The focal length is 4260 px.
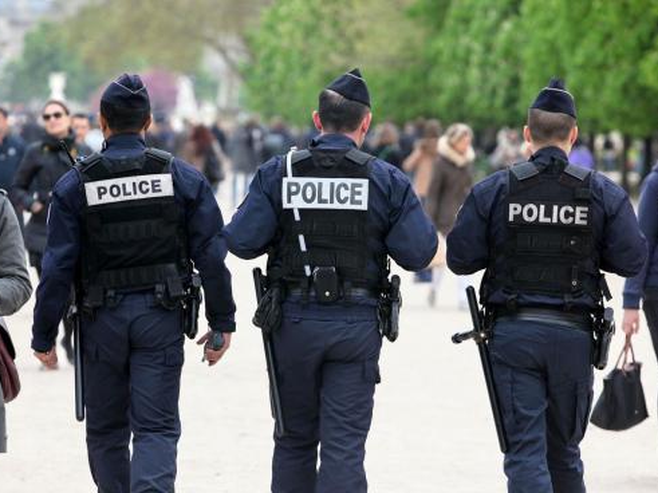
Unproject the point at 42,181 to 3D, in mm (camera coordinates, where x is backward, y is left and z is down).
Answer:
(-28616, 1927, -437)

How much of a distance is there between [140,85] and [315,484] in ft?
5.50

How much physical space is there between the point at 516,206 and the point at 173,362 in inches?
55.0

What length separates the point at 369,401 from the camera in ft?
51.2

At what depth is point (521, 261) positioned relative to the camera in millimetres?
15615

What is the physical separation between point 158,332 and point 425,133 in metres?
31.8

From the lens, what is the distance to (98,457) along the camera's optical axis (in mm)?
16034

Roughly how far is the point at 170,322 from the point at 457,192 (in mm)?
22965

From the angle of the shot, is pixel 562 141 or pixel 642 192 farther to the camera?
pixel 642 192

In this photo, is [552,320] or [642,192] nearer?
[552,320]

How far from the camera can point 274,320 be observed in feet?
51.2

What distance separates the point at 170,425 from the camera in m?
15.8

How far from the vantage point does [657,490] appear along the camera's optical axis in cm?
1957

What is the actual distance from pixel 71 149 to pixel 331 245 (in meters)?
13.1

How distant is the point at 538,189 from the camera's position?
1563cm

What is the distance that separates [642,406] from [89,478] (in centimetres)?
276

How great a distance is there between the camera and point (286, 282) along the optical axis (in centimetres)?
1573

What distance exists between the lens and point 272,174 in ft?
51.7

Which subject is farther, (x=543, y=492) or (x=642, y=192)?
(x=642, y=192)

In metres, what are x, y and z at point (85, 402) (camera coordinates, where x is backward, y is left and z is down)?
(-16.00, 0.92, 0.59)

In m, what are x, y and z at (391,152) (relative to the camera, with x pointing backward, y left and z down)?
(-51.53, -0.76, -1.14)
